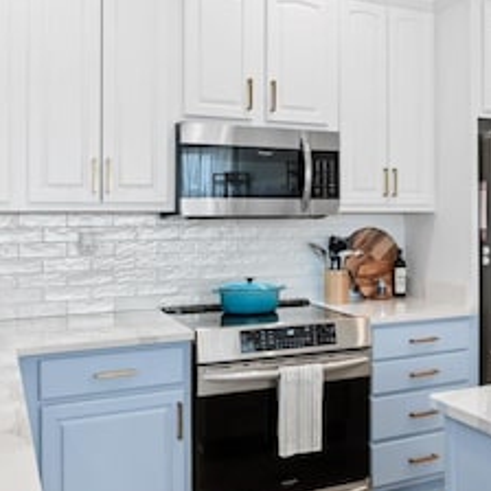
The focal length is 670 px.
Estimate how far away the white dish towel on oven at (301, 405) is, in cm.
276.4
